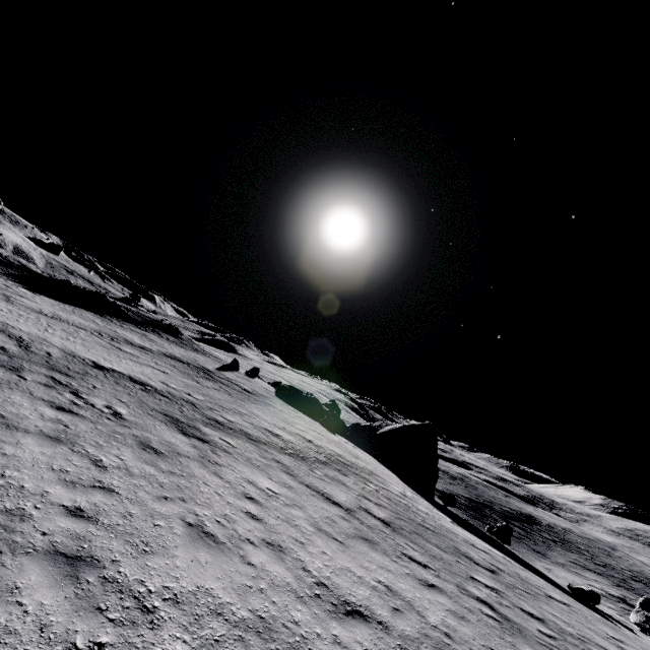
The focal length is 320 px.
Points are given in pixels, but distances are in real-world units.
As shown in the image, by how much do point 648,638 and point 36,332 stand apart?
111 feet

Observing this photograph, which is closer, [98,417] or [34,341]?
[98,417]

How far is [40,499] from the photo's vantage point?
571 cm

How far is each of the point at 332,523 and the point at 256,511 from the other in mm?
2923

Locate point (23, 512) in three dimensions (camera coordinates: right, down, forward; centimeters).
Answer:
(-488, 304, 527)

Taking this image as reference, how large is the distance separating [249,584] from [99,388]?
10532mm

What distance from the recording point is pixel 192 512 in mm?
7480

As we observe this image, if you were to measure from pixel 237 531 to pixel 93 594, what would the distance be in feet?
11.4

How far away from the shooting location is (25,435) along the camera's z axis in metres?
7.43

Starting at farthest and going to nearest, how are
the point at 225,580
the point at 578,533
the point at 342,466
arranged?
the point at 578,533 > the point at 342,466 > the point at 225,580

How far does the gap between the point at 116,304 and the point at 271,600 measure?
149 ft

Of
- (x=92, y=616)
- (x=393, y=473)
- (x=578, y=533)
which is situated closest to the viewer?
(x=92, y=616)

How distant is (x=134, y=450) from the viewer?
30.1ft

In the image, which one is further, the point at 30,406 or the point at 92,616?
the point at 30,406

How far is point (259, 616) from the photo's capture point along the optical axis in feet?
17.7

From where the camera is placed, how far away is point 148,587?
497cm

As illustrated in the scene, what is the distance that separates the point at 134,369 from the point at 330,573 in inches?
654

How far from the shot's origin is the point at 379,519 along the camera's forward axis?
42.0 feet

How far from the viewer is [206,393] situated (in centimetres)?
2177

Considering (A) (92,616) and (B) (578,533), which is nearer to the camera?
(A) (92,616)

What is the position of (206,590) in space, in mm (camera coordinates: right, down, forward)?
(-1977, 4437, 5430)

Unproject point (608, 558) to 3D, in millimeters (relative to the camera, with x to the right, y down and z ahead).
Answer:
(47520, 39019, 54406)

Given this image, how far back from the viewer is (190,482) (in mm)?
8805
